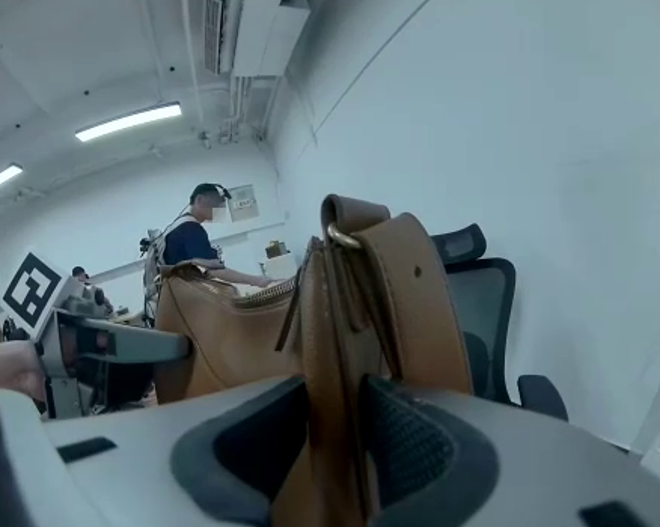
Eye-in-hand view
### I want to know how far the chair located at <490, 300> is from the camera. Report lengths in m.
About 0.711 metres.

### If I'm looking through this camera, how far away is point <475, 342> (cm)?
About 68.7 centimetres from the camera.

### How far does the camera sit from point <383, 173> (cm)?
Estimated at 141.2 centimetres.

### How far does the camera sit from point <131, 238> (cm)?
About 291.1 centimetres.

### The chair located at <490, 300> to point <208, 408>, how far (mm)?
Somewhere around 901 millimetres.

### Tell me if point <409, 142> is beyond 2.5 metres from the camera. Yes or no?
No.

